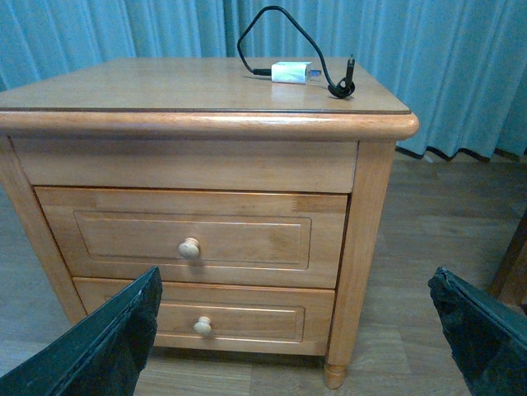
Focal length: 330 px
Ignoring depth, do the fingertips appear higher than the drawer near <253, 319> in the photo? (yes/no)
Yes
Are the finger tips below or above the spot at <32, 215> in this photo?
Below
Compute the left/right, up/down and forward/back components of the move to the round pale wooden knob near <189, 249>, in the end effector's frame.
Left by 9.7 cm / down by 17.5 cm / forward by 23.4 cm
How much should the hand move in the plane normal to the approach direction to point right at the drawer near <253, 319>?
Left by 2.5 cm / down by 31.8 cm
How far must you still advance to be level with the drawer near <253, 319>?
Approx. 25.2 cm
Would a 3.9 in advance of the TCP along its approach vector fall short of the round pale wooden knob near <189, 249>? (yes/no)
Yes
